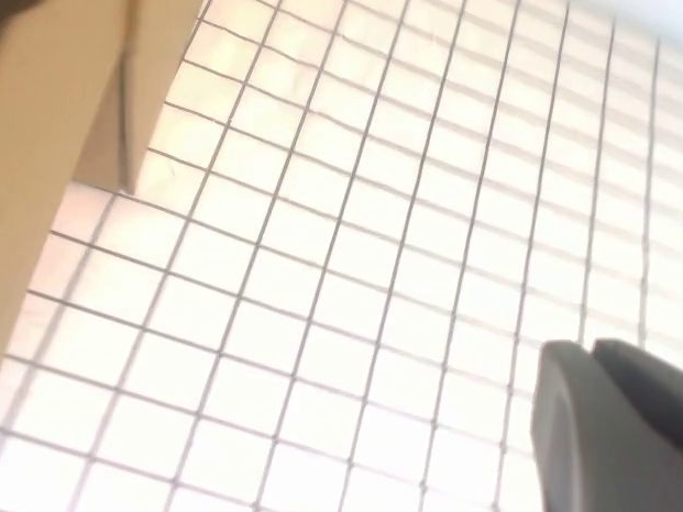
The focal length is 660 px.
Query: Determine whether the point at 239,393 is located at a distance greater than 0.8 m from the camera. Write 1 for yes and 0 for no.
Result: 0
